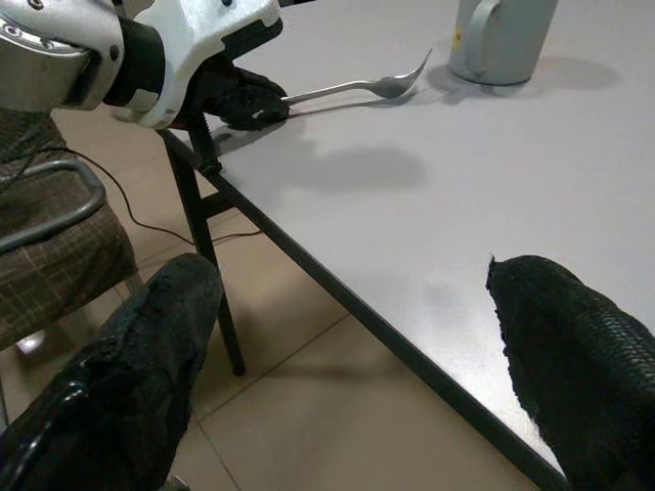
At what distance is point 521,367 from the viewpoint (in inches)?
3.31

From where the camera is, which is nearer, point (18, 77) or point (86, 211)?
point (18, 77)

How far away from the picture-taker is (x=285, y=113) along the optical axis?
1.161ft

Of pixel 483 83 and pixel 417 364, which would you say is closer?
pixel 417 364

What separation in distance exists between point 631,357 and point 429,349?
14.1 cm

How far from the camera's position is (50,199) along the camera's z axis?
0.729 m

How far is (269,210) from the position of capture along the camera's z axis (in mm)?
278

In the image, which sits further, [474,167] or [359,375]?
[359,375]

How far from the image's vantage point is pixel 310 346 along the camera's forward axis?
906 millimetres

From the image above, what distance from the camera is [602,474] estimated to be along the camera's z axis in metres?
0.063

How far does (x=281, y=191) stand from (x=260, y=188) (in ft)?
0.052

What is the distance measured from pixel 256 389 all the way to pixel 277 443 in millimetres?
115

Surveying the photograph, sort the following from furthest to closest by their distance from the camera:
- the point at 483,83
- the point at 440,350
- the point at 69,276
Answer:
1. the point at 69,276
2. the point at 483,83
3. the point at 440,350

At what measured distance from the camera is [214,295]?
95 mm

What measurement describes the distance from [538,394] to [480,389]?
0.111 metres

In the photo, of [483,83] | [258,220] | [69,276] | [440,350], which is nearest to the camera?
[440,350]

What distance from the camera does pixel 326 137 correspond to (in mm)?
335

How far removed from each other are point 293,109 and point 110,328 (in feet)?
1.089

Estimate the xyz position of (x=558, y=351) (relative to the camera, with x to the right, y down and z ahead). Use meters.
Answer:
(0.041, 0.019, 0.072)

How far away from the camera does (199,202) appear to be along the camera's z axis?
23.94 inches

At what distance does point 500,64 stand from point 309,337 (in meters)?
0.691

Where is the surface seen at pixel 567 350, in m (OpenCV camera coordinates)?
(0.041, 0.018, 0.069)

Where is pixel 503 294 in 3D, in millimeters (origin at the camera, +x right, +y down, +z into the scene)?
(39, 11, 91)
